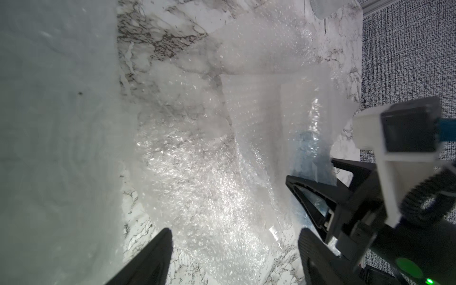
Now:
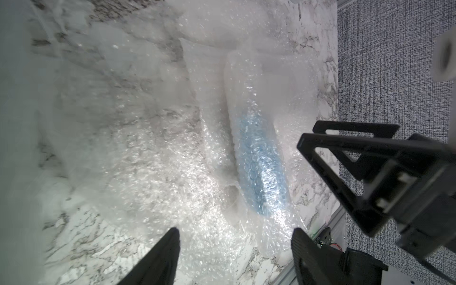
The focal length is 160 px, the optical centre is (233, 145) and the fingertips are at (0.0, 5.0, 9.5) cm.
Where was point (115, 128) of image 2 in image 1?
[167, 151]
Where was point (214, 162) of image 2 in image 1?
[246, 179]
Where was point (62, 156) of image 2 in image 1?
[128, 177]
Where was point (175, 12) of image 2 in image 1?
[216, 44]
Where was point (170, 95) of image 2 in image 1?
[209, 119]
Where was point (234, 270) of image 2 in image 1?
[257, 280]
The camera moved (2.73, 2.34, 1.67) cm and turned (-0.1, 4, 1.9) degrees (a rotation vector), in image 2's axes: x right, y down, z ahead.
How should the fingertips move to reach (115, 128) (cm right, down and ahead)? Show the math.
Same point in image 1: (167, 151)
Lens distortion: small
Without the rotation = (167, 151) rotated by (0.1, -4, -1.9) degrees = (154, 153)
Shift in x = 154 - 115 = 39 px
Pixels from centre = 154 - 233 = -79 px
Depth = (focal length * move right - pixels from centre * move ahead) / shift = (160 * 2.73 - (-79) * 1.67) / 39 = (436.8 - (-131.93)) / 39 = 568.73 / 39 = 14.6 cm
Right of the camera = (x - centre x) * depth / focal length = (115 - 233) * 14.6 / 160 = -10.8 cm
Down from the camera = (y - centre y) * depth / focal length = (128 - 145) * 14.6 / 160 = -1.6 cm
From the fingertips = (right, down, depth) - fingertips = (-10.8, -1.6, 14.6) - (0.0, 5.0, 9.5) = (-10.8, -6.6, 5.1) cm
Between the fingers? no
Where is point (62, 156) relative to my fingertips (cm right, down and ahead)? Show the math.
Same point in image 1: (128, 177)
Lens distortion: small
Without the rotation = (128, 177) rotated by (0.1, -4, -1.9) degrees = (112, 182)
Shift in x = 112 - 62 = 50 px
Pixels from centre = 112 - 233 = -121 px
Depth = (focal length * move right - pixels from centre * move ahead) / shift = (160 * 2.73 - (-121) * 1.67) / 50 = (436.8 - (-202.07)) / 50 = 638.87 / 50 = 12.8 cm
Right of the camera = (x - centre x) * depth / focal length = (62 - 233) * 12.8 / 160 = -13.7 cm
Down from the camera = (y - centre y) * depth / focal length = (156 - 145) * 12.8 / 160 = 0.9 cm
From the fingertips = (right, down, depth) - fingertips = (-13.7, 0.9, 12.8) - (0.0, 5.0, 9.5) = (-13.7, -4.1, 3.3) cm
Between the fingers? no
